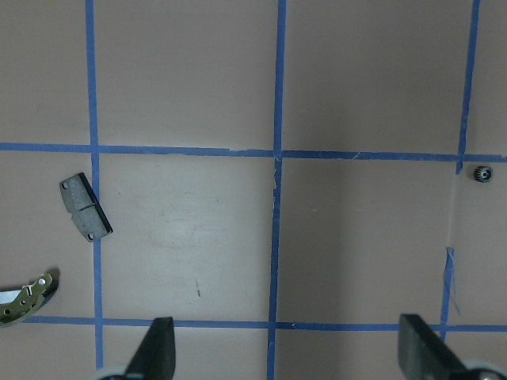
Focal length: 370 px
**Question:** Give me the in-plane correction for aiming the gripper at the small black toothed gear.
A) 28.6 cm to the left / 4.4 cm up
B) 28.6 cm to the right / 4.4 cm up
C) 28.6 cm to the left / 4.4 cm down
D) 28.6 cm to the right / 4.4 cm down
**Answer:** B)

